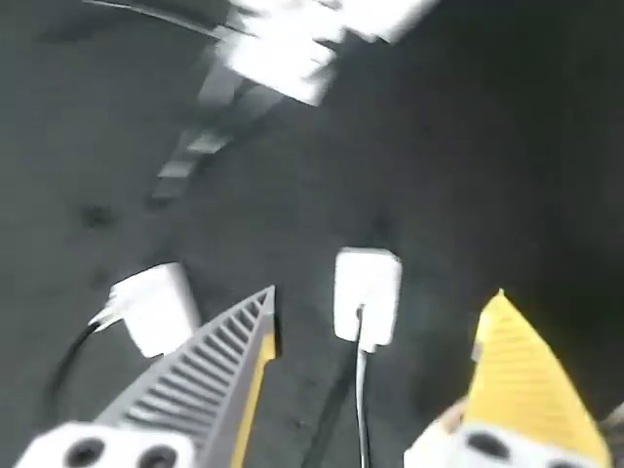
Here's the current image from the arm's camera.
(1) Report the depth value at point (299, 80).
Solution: 242mm.
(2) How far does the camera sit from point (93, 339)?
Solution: 286mm.
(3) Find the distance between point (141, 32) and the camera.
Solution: 255mm.
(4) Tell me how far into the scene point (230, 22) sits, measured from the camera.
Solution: 244mm.
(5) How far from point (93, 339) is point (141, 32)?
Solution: 191mm.
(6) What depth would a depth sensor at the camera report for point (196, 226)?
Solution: 263mm.
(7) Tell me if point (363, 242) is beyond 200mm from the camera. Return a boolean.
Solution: True
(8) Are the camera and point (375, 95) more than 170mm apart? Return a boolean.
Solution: True
